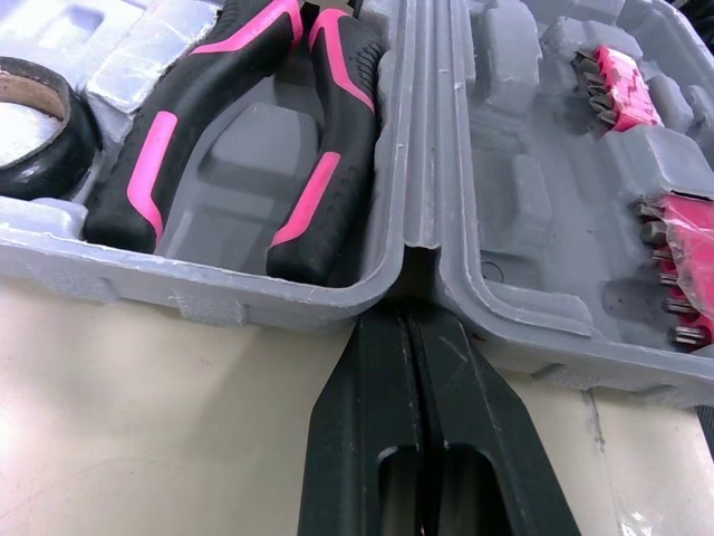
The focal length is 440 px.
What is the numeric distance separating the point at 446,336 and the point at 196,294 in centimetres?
4.6

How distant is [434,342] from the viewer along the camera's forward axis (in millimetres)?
71

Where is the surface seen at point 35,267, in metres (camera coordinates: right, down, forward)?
(-0.061, 0.001, 0.080)

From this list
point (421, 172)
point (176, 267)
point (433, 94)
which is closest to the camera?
point (176, 267)

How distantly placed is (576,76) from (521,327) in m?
0.140

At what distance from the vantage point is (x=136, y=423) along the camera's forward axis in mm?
84

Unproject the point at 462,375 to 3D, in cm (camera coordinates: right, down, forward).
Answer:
(1.4, 1.7, 6.5)

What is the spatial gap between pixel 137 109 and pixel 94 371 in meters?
0.059

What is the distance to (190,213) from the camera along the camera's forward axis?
104 mm

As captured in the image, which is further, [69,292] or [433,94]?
[433,94]

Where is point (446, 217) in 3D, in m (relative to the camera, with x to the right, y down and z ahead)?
(0.017, -0.010, 0.092)

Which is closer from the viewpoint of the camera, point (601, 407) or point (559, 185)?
point (601, 407)

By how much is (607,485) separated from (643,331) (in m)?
0.040

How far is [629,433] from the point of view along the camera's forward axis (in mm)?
103

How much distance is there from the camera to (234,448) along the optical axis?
0.278ft

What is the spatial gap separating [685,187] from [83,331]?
156 mm

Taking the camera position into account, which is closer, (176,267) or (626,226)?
(176,267)

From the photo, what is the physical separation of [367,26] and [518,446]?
5.19 inches

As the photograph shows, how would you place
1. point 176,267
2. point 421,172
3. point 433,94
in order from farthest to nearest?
point 433,94 > point 421,172 > point 176,267

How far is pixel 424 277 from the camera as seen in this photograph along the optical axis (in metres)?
0.090

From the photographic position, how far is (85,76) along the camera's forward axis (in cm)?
11.0

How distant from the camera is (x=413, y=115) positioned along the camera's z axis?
11.3cm

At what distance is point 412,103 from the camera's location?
0.382 ft
